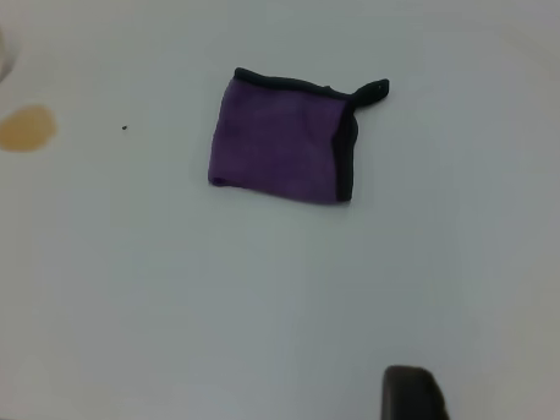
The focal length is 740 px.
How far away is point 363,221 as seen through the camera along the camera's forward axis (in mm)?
558

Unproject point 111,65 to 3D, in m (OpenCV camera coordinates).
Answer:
(-0.143, -0.123, 0.632)

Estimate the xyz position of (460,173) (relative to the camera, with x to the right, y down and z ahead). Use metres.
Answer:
(0.141, -0.029, 0.586)

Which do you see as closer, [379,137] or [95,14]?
[379,137]

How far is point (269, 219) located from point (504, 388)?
0.199 metres

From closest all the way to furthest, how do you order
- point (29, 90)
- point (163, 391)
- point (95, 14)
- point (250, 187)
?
point (163, 391) → point (250, 187) → point (29, 90) → point (95, 14)

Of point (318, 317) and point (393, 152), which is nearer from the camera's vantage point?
point (318, 317)

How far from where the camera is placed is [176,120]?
0.603 metres

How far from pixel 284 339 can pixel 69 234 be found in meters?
0.176

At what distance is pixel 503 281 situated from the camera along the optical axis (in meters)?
0.536

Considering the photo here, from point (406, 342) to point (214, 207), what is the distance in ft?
0.562

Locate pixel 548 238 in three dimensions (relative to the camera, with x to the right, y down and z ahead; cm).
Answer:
(19.8, 2.1, 55.7)

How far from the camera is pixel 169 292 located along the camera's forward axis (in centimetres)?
51.9

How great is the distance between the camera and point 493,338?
0.511 metres

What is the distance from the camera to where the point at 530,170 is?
59.1 cm

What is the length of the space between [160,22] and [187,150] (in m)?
0.145

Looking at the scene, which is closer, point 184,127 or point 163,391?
point 163,391

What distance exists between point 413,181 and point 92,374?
0.911ft

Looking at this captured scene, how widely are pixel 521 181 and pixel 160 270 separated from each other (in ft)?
0.935

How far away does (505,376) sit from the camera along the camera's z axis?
0.497 meters

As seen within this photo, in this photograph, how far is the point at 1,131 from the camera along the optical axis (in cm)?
58.9

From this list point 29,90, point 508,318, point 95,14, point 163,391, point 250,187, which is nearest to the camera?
point 163,391

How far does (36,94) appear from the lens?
61.1cm
